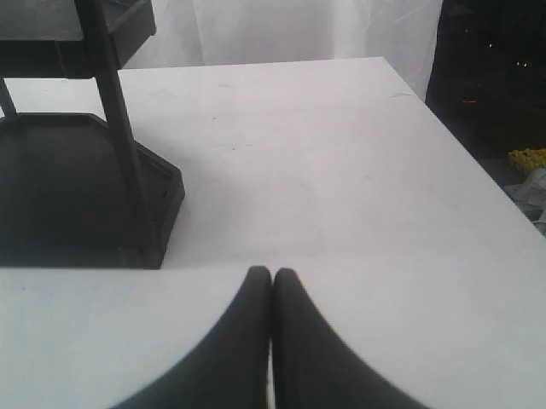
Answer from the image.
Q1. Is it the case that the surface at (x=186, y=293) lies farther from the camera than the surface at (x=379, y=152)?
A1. No.

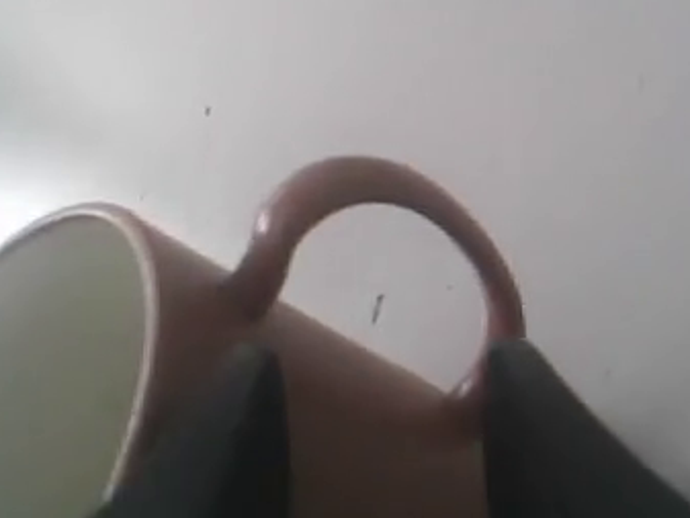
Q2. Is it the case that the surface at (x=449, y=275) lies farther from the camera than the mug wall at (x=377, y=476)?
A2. Yes.

